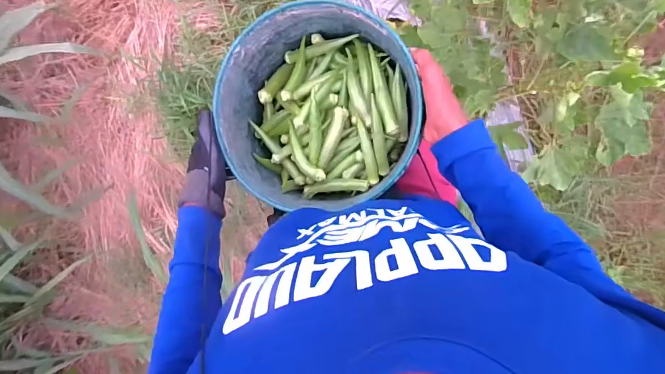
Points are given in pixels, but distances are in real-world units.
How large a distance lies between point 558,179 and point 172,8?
1.214 metres

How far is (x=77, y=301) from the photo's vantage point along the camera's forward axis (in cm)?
157.5

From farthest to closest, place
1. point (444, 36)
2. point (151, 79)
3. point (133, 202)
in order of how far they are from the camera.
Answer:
point (133, 202), point (151, 79), point (444, 36)

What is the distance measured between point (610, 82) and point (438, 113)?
1.289 ft

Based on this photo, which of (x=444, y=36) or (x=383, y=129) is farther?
(x=444, y=36)

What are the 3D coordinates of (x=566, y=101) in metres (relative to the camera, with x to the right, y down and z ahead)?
(0.410, -0.150, 0.709)

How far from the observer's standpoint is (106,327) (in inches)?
58.59

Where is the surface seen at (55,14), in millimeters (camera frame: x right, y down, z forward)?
(-1026, -639, 1498)

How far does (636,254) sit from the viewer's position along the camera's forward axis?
1.450m

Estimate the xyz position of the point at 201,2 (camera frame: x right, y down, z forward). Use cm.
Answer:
(-40.9, -57.4, 126.2)

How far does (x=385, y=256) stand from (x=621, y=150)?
726 mm

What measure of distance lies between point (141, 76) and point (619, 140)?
1416mm

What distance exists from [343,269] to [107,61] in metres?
1.517

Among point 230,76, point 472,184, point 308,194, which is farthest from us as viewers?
point 308,194

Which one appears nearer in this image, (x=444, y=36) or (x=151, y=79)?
(x=444, y=36)

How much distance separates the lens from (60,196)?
158.9 cm

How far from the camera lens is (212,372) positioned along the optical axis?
27.0cm

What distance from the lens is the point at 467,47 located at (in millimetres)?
815

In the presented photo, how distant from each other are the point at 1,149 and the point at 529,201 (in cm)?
194.9

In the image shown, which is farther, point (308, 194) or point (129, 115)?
point (129, 115)

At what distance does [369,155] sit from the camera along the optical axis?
612 mm

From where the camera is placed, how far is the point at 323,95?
0.622 m

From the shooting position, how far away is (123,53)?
141.9cm
